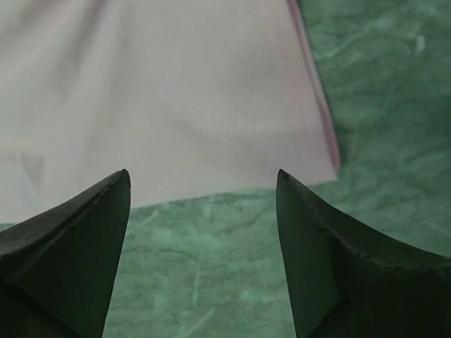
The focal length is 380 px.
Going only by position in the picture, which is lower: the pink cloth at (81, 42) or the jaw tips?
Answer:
The jaw tips.
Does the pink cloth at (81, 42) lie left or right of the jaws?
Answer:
Left.
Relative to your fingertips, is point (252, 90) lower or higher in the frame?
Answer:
Higher.
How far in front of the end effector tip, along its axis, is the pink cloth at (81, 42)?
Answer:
Around 114 millimetres.
